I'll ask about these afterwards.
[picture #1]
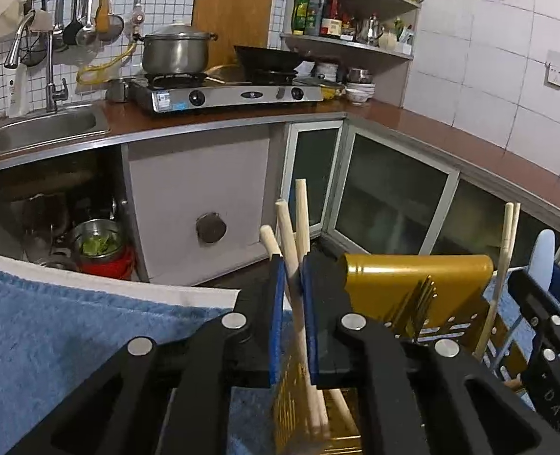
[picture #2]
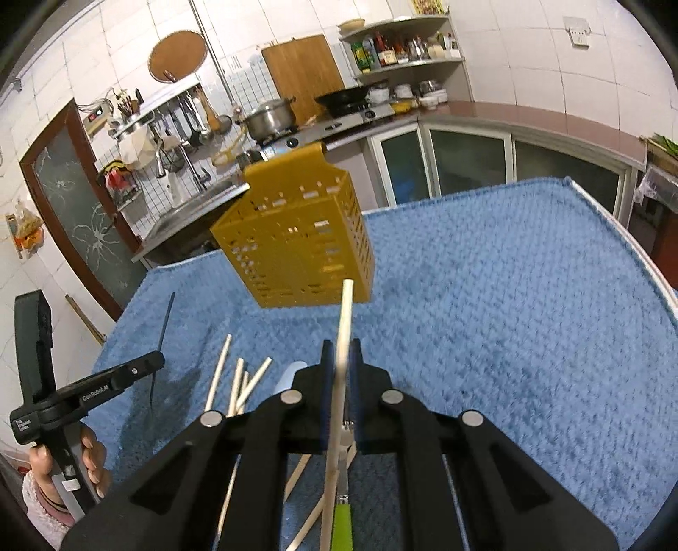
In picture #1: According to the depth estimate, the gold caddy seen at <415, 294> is 160 millimeters from the camera.
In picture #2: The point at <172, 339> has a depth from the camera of 351 millimeters.
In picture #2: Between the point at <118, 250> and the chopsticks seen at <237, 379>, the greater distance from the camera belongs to the point at <118, 250>.
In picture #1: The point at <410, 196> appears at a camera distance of 1106 millimeters.
